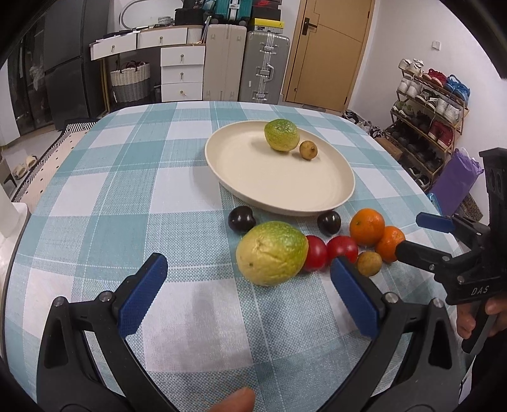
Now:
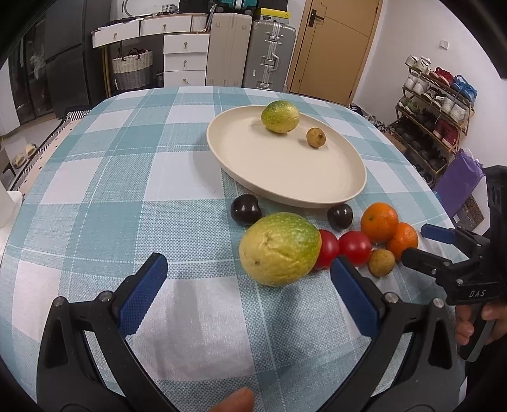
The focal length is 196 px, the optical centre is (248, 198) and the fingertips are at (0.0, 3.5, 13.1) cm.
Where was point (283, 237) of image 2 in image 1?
[272, 242]
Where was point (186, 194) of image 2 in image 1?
[188, 206]
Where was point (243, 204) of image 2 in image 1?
[239, 215]
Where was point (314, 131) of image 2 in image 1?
[306, 144]
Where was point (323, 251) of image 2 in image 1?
[310, 254]
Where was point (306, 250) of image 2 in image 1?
[293, 252]
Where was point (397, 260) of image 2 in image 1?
[385, 260]
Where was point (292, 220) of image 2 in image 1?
[280, 228]
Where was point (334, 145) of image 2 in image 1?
[325, 156]
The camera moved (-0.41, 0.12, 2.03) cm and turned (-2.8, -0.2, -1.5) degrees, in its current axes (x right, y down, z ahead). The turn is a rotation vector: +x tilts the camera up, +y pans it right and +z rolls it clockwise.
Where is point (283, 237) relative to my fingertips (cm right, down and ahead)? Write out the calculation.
In image 1: (272, 242)
Lens distortion: small
Corrected for the turn = (272, 242) rotated by (2.8, 0.2, 1.5) degrees = (271, 233)
Shift in x = 271 − 283 = -12 px
Pixels from centre = 271 − 248 = 23 px
Depth = (focal length × move right − pixels from centre × move ahead) ÷ shift = (196 × (-0.41) − 23 × 2.03) ÷ (-12) = (-80.36 − 46.69) ÷ (-12) = -127.05 ÷ (-12) = 10.6 cm
Right of the camera = (x − centre x) × depth ÷ focal length = (283 − 248) × 10.6 ÷ 196 = 1.9 cm
Down from the camera = (y − centre y) × depth ÷ focal length = (237 − 198) × 10.6 ÷ 196 = 2.1 cm
Offset = (right, down, depth) − fingertips = (1.9, 2.1, 10.6) − (0.0, 3.5, 13.1) = (1.9, -1.4, -2.5) cm
Between the fingers? no
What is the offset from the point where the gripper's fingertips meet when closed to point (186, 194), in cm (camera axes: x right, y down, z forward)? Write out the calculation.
In image 1: (188, 206)
Lens distortion: small
Corrected for the turn = (188, 206) rotated by (2.8, 0.2, 1.5) degrees = (189, 195)
Shift in x = 189 − 186 = 3 px, too small to triangulate
Estimated depth ≈ 18.4 cm
Right of the camera ≈ -6.0 cm
Down from the camera ≈ -0.5 cm
Offset = (right, down, depth) − fingertips = (-6.0, -0.5, 18.4) − (0.0, 3.5, 13.1) = (-6.0, -4.0, 5.3) cm
Between the fingers? no
